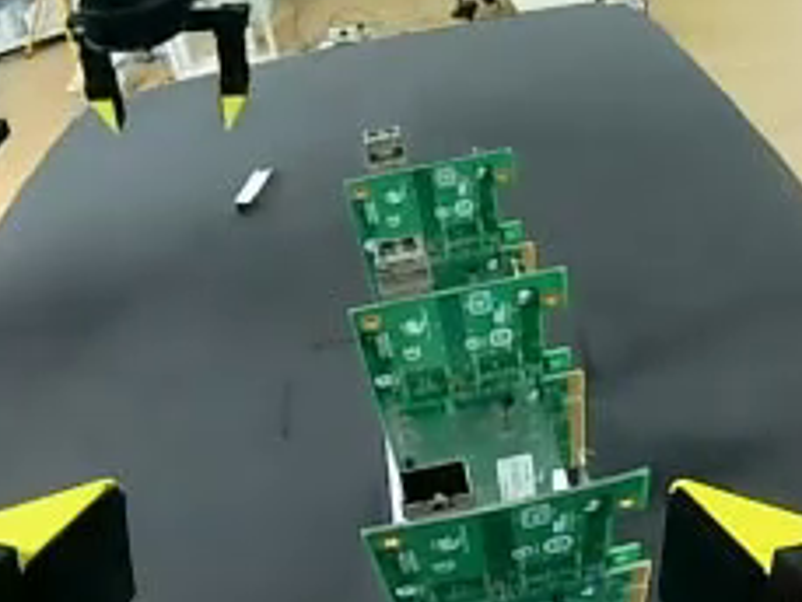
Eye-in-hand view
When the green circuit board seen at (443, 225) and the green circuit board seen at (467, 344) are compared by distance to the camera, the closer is the green circuit board seen at (467, 344).
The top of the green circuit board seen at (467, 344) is 144 millimetres above the table.
